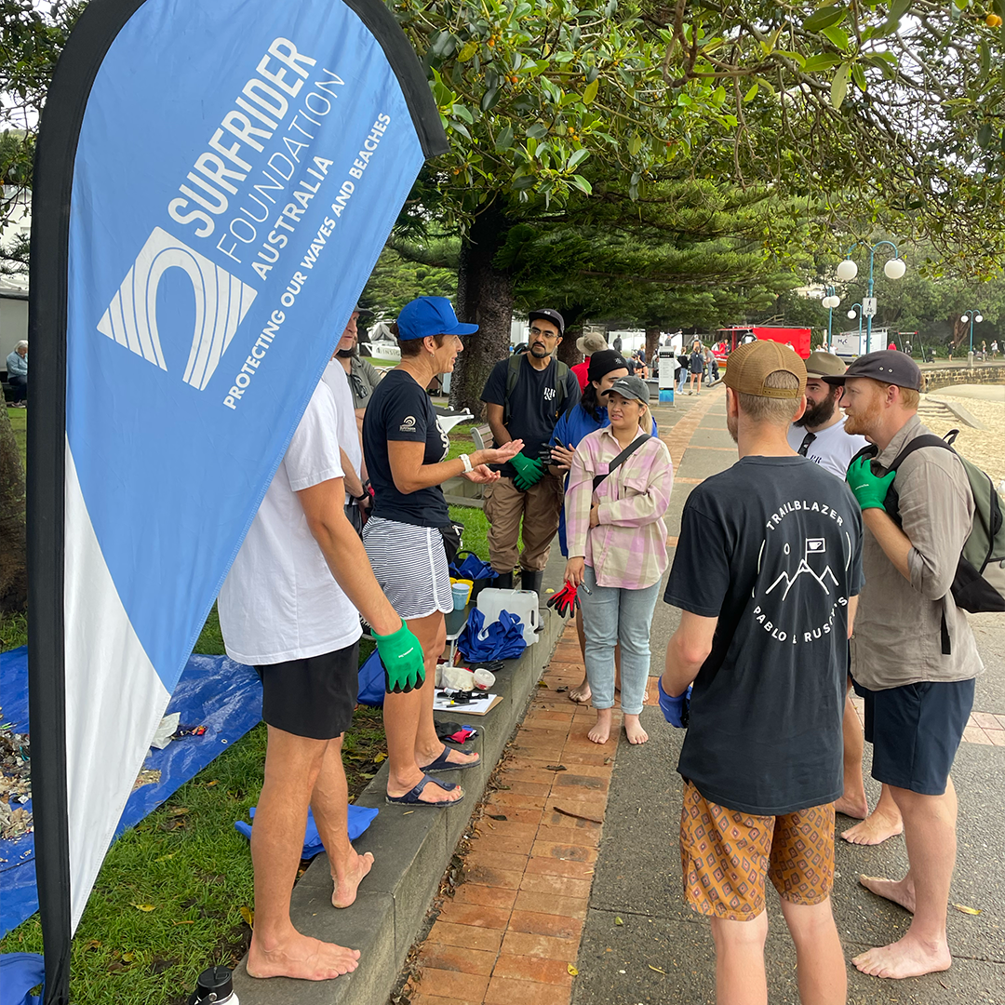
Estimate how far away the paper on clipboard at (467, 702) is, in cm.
414.1
